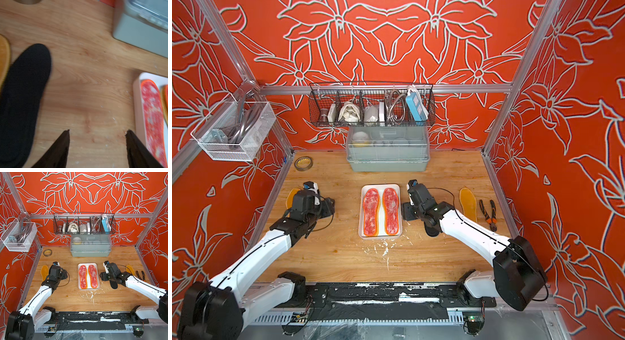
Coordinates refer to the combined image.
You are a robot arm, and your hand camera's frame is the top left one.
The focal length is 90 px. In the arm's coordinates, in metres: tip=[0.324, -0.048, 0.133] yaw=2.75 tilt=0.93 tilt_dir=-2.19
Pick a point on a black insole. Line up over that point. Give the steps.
Black insole: at (21, 101)
Going straight down, the gripper lands at: (80, 130)
Error right in the picture ≈ -0.117 m
Error up in the picture ≈ 0.047 m
Picture right, in the arm's axes = (cos(yaw), sin(yaw)) = (cos(2.75), sin(2.75)) = (-0.924, 0.382)
Picture up, in the arm's axes = (-sin(yaw), cos(yaw)) = (-0.382, -0.924)
Move = error right * picture right + error up * picture up = -0.117 * (-0.924, 0.382) + 0.047 * (-0.382, -0.924) = (0.090, -0.088) m
Goal = tip + move = (0.324, -0.048) + (0.090, -0.088) = (0.414, -0.136) m
Distance to move = sqrt(0.090^2 + (-0.088)^2) = 0.126 m
Already lined up (within 0.02 m)? 0.126 >= 0.02, so no
